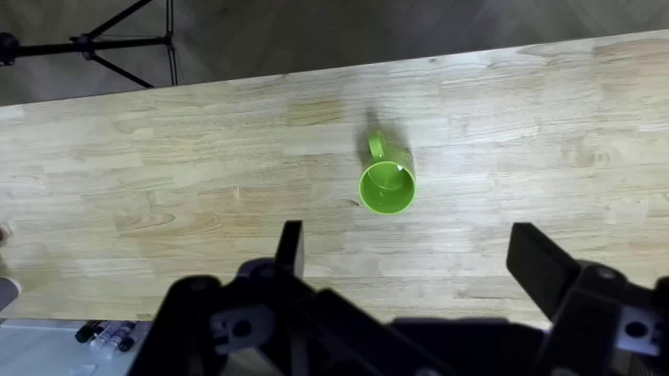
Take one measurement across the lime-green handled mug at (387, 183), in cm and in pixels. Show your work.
Physical size ≈ 10.9 cm
Opposite edges: (381, 213), (395, 146)
Size in pixels = √((395 − 381)² + (213 − 146)²) = 68 px
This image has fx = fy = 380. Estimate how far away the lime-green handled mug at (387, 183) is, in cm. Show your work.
Depth = focal length × physical size ÷ size in pixels = 380 × 10.9 ÷ 68 = 60.9 cm
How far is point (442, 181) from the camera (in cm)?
64.8
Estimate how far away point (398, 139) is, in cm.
63.1
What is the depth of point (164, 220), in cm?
77.5
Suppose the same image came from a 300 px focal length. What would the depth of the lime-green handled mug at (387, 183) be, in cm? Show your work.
Depth = focal length × physical size ÷ size in pixels = 300 × 10.9 ÷ 68 = 48.1 cm
